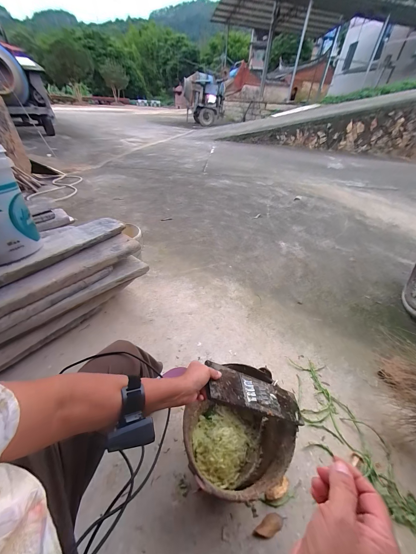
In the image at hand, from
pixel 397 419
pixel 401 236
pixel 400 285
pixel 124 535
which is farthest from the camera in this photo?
pixel 401 236

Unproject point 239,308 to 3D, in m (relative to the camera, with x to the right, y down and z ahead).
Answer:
(0.183, 0.180, 1.237)

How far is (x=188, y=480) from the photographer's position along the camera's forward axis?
672 mm

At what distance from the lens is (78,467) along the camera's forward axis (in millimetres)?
381

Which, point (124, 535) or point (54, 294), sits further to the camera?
point (54, 294)

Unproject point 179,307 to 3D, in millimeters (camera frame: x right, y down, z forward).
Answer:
(-159, 169, 1207)

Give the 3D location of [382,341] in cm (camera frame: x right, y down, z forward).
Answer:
(91.2, 33.2, 113.3)

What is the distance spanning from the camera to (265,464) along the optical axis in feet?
2.256

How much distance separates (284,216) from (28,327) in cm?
219.4

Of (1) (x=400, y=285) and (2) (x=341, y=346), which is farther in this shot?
(1) (x=400, y=285)

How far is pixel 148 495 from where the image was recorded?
2.109 ft

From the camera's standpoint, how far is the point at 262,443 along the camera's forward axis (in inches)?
29.21

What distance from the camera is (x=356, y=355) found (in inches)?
42.34

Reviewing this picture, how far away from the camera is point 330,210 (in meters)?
2.402

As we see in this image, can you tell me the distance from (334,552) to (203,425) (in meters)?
0.666

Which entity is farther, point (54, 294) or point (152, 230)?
point (152, 230)

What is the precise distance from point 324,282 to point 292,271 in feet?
0.743

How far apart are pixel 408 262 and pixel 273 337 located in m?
1.449

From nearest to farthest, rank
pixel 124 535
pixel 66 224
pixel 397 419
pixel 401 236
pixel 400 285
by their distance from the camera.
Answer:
pixel 124 535 < pixel 397 419 < pixel 66 224 < pixel 400 285 < pixel 401 236

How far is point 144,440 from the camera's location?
13.57 inches

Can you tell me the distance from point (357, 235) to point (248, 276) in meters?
1.307

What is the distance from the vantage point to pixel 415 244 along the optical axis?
1.966 m

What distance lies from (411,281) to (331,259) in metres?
0.493
